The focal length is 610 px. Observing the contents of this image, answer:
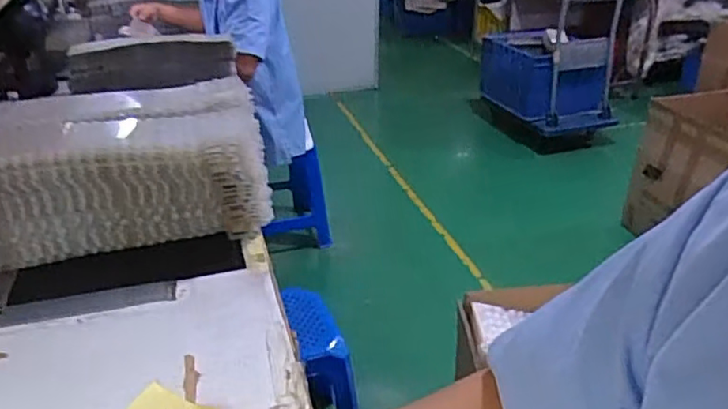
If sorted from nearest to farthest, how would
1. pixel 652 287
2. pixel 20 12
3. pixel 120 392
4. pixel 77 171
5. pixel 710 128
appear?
pixel 652 287 < pixel 120 392 < pixel 77 171 < pixel 20 12 < pixel 710 128

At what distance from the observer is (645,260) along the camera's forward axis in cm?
26.0

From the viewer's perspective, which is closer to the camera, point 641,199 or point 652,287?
point 652,287

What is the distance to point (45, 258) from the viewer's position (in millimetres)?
943

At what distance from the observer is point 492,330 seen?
3.971 ft

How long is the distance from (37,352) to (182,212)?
306 millimetres

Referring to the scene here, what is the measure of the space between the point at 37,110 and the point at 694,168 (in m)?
2.217

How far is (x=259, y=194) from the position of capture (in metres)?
0.989

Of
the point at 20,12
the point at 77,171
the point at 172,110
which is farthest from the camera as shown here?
the point at 20,12

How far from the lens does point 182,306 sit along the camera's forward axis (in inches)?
33.90

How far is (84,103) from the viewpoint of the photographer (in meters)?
1.092

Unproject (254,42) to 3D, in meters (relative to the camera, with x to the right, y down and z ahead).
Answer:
(-0.344, -0.506, 1.914)

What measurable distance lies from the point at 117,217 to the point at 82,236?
6.2 cm

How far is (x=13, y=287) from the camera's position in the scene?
879 mm

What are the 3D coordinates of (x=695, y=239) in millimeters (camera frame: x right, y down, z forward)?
(125, 13, 234)

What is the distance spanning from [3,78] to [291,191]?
52.58 inches

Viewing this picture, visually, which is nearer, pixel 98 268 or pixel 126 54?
pixel 98 268

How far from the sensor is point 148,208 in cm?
96.7

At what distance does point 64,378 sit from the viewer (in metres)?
0.731

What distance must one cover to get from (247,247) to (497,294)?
538 mm

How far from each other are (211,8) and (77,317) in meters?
1.626

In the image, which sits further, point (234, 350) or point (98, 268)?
point (98, 268)

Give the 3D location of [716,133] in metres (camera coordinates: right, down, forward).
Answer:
(1.315, -0.266, 2.321)
